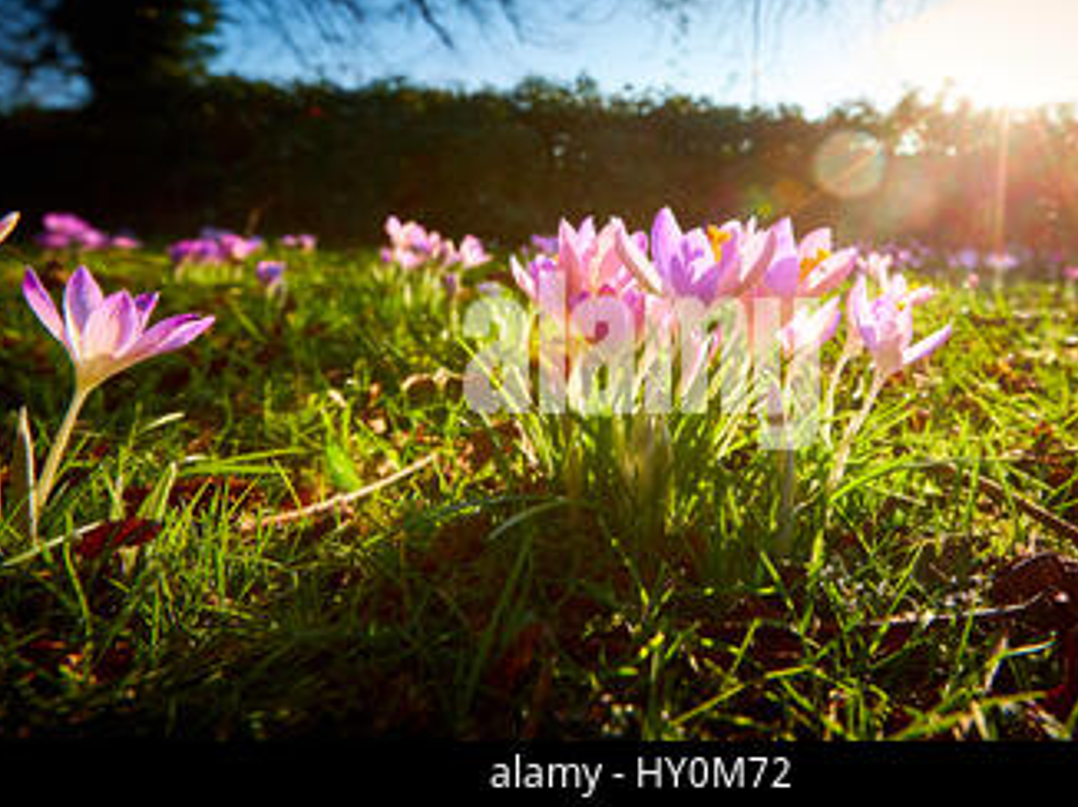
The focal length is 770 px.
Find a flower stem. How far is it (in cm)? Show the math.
Pixel: (57, 451)
Edge pixels: (34, 534), (81, 388)
Apparent size = √((81 − 34)² + (534 − 388)²) = 153 px
True size ≈ 6.2 cm
Distance from the camera = focal length × true size / apparent size = 770 × 6.2 / 153 = 31.2 cm
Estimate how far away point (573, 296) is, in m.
0.338
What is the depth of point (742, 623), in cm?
32.8
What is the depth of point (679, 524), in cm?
35.4
